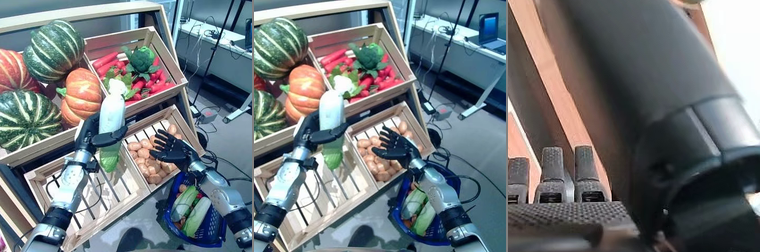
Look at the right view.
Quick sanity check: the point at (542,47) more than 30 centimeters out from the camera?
yes
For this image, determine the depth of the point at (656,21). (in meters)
0.068 meters
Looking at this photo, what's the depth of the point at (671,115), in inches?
2.3 inches
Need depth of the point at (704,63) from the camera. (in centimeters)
6.4 centimeters
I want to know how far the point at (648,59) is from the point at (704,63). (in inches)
0.5 inches
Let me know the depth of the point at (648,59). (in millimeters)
63 millimeters
